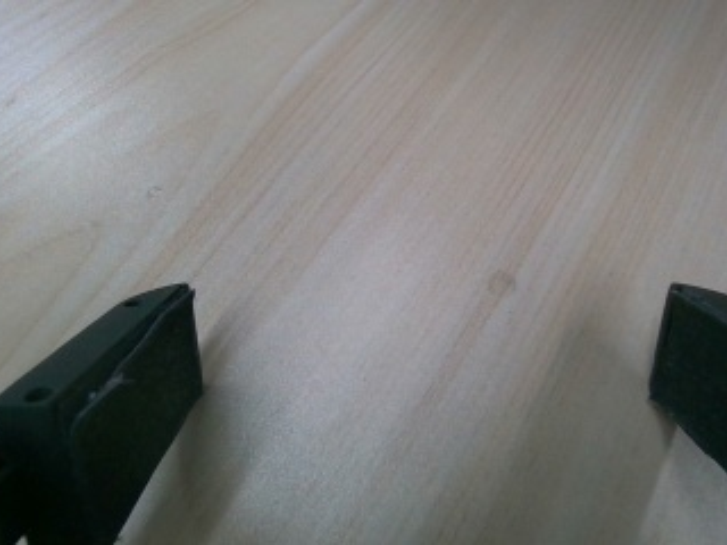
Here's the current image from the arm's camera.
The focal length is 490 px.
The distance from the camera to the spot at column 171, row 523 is 8.8 cm.
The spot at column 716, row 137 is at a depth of 12.8 cm.
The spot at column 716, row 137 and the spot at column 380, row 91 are 9.1 cm apart.
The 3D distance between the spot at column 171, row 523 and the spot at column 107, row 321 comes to 4.0 cm.
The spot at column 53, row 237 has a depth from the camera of 11.7 cm.
